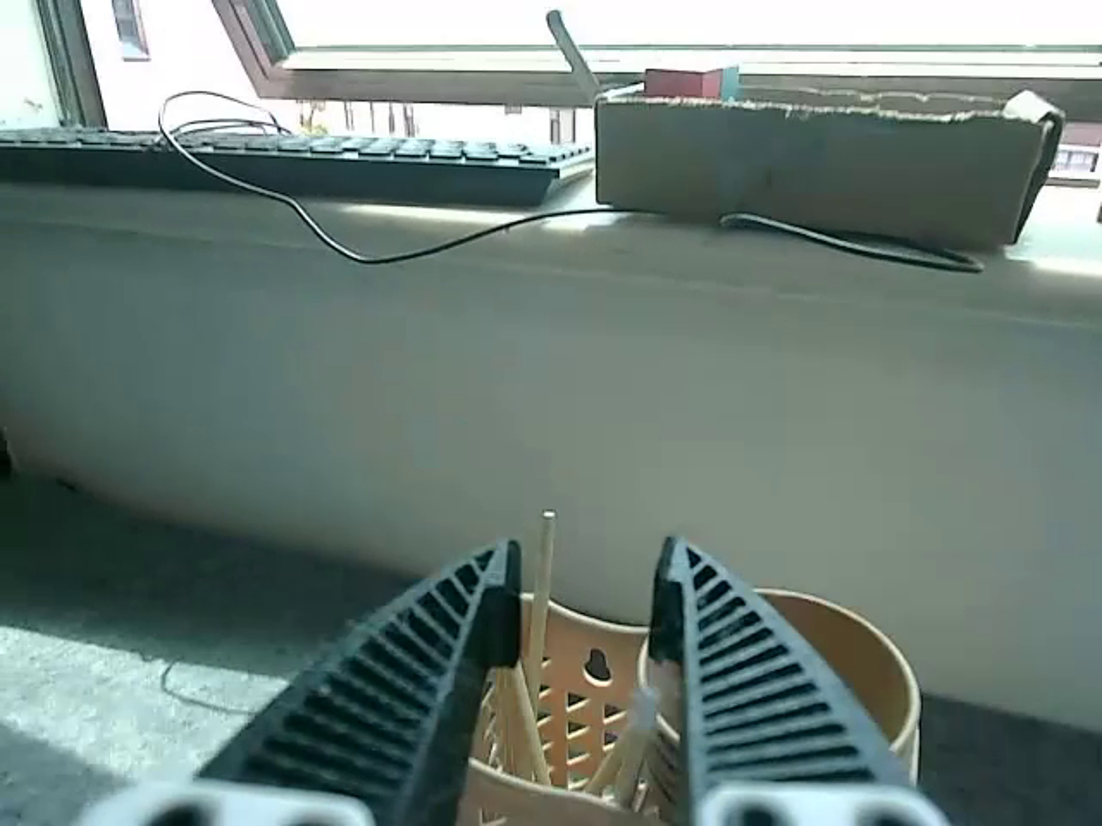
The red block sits 36 cm from the camera.
